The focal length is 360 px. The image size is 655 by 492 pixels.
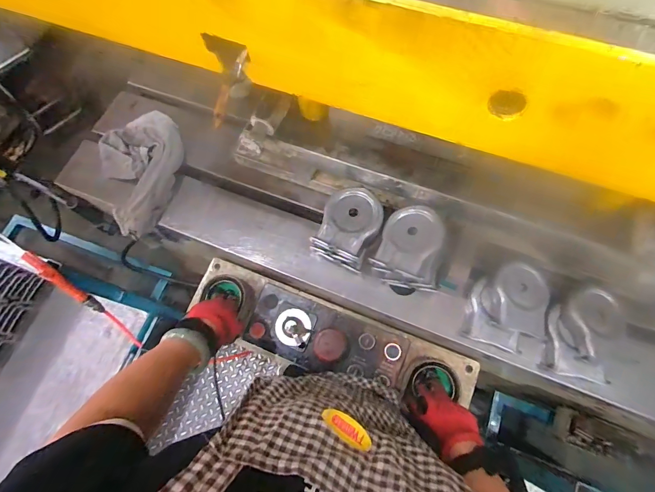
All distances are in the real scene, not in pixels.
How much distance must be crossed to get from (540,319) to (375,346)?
0.277 metres

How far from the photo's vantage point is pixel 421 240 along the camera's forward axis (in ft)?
1.882

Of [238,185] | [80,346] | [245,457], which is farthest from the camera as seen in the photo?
[80,346]

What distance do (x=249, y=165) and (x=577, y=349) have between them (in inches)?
25.92

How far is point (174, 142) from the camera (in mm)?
723

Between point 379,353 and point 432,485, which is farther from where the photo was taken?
point 379,353

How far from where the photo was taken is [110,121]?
782 millimetres

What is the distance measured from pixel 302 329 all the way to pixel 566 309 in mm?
448

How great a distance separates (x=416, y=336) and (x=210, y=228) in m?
0.439

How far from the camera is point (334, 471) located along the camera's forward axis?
0.861ft

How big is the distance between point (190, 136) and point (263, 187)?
8.99 inches

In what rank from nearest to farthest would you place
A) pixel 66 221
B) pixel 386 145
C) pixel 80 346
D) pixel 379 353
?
pixel 386 145 < pixel 379 353 < pixel 80 346 < pixel 66 221

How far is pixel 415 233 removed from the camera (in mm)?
577

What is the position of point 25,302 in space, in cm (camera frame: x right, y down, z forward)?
(-84.7, 15.8, 99.8)

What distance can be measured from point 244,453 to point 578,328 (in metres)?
0.544

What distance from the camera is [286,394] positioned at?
1.134ft

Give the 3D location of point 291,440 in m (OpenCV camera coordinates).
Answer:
(-0.027, 0.149, 0.273)

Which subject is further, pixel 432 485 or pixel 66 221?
pixel 66 221

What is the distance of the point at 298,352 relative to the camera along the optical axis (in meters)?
0.658

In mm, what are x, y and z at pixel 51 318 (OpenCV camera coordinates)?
(-789, 207, 1017)

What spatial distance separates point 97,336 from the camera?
1002 millimetres

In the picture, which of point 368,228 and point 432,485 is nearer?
point 432,485

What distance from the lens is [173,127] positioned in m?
0.751
